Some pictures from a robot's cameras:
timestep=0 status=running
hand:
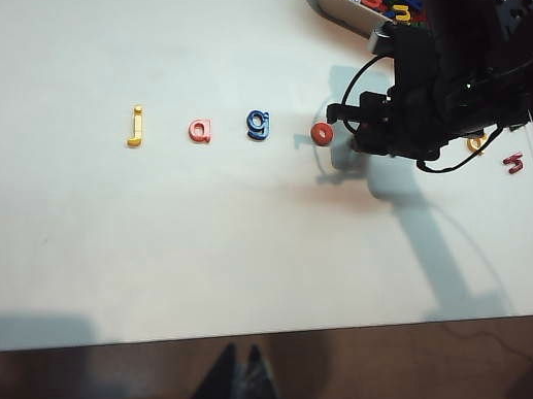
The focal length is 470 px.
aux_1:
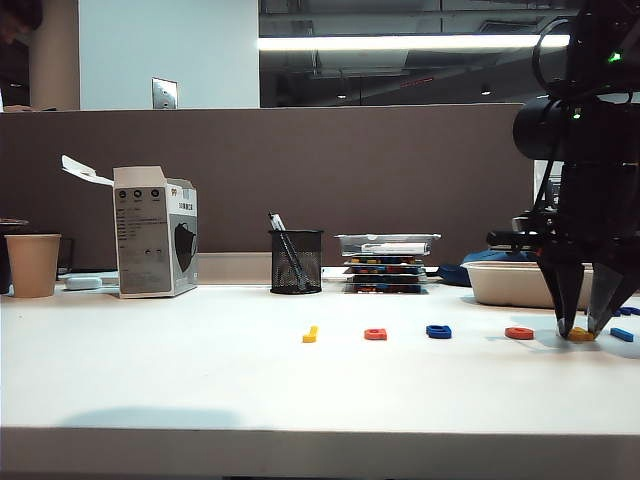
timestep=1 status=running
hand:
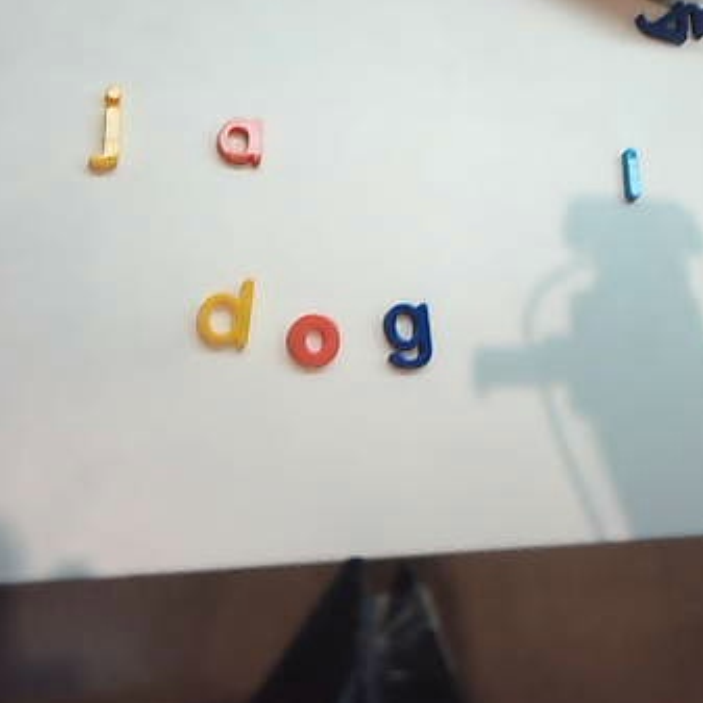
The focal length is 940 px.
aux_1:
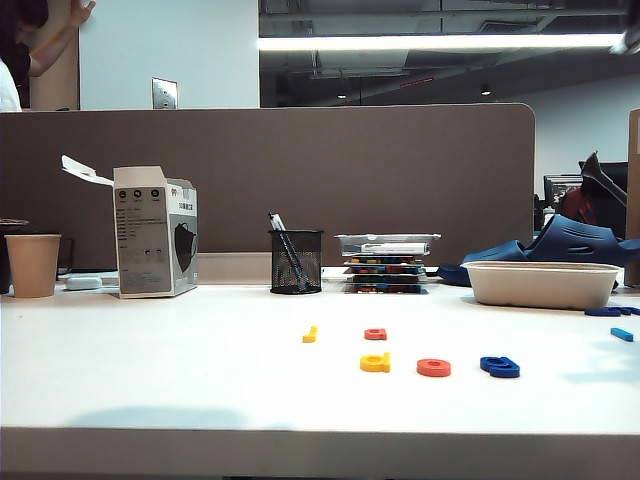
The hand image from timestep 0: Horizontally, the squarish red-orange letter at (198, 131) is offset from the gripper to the left.
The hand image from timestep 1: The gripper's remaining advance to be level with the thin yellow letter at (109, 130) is 13.3 in.
